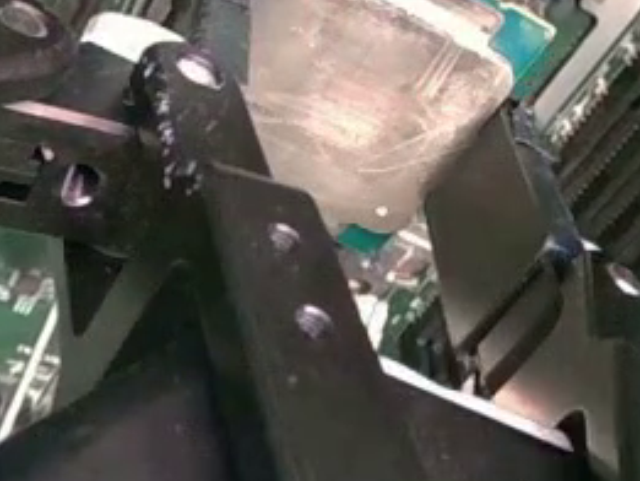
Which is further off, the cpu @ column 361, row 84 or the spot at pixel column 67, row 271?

The cpu @ column 361, row 84.

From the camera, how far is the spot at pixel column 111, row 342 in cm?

Roughly 9.7 cm.

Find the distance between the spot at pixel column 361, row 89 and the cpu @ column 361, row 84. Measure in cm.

Roughly 0.1 cm.

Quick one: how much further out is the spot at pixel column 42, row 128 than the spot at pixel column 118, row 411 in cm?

Roughly 2.7 cm.

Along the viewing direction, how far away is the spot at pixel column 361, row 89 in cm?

Roughly 14.5 cm.

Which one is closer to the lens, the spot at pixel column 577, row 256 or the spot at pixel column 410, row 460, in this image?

The spot at pixel column 410, row 460.

